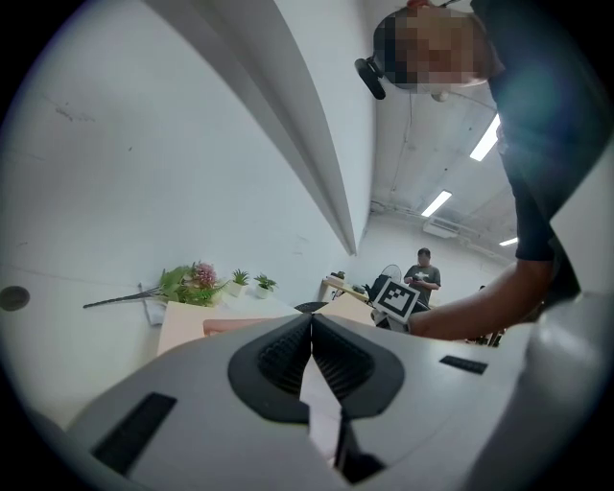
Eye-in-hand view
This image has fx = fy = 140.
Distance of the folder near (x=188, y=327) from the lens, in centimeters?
15.7 centimeters
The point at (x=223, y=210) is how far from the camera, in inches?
15.6 inches
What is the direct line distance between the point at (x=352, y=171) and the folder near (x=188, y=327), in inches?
47.8 inches
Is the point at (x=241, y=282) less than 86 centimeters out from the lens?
yep
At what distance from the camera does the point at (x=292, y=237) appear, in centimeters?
83.4 centimeters
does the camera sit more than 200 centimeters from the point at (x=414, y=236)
yep
